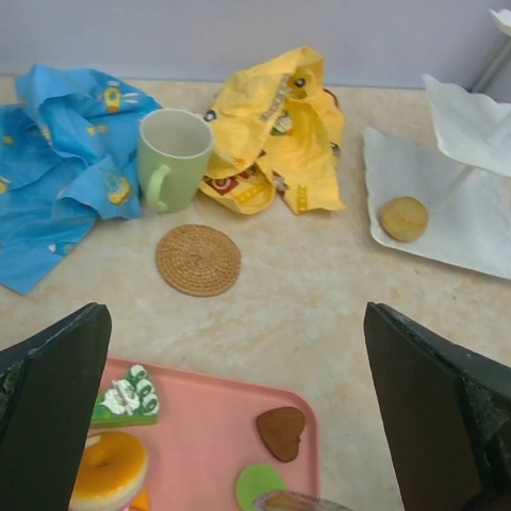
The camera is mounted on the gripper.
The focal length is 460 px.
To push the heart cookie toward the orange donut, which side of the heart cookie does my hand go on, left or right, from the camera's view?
right
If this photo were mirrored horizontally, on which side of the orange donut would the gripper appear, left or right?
left
